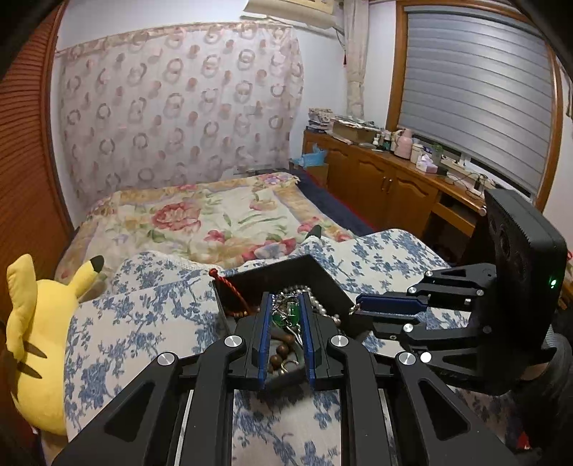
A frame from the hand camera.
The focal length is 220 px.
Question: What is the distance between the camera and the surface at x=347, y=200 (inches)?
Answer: 71.6 inches

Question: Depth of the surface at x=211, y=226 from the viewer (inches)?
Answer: 36.5 inches

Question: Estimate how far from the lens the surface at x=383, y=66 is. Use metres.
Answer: 1.409 metres

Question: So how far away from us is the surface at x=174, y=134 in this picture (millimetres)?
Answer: 1557 millimetres

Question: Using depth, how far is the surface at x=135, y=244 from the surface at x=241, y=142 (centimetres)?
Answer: 149.5 centimetres

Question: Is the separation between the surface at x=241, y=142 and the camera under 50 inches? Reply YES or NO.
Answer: NO

